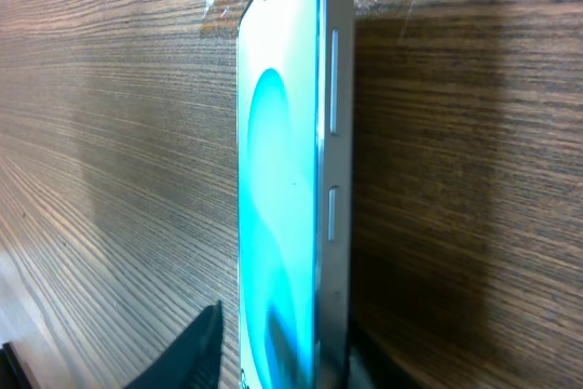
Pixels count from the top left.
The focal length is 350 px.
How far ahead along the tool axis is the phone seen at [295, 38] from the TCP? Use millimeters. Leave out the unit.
10
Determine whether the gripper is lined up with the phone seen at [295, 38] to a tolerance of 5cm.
No.
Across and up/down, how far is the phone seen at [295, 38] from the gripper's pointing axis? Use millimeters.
right: 4, up: 70
